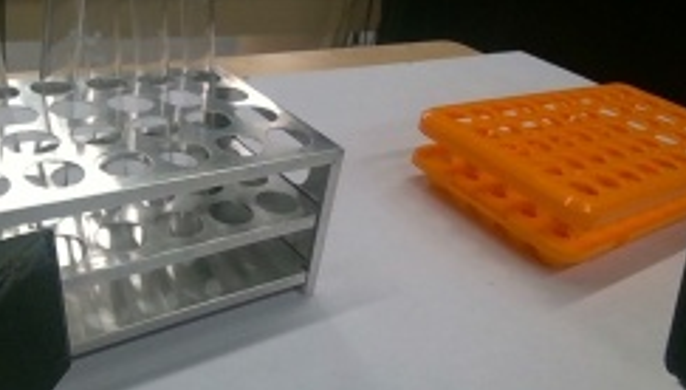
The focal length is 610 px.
[request] Along the viewing direction, how far away is the surface at <354, 202>?
[reply] 36.9cm
[request] How far off is the surface at <170, 221> from whoever took this picture?
[reply] 22.7cm
[request] Answer this for the image: the surface at <235, 24> closer to the camera than the surface at <345, 221>? (Y/N)
[reply] N
[request] how far between the surface at <427, 371> and the surface at <416, 196>
[reply] 15.5cm
[request] Give the 3D distance separating the surface at <345, 221> and the surface at <354, 202>.
[reply] 2.4cm
[request] Give me the direct distance from the surface at <170, 221> to the surface at <498, 57>.
[reply] 57.5cm
[request] Which is more close to camera, the surface at <498, 57> or the surface at <427, 371>?
[reply] the surface at <427, 371>
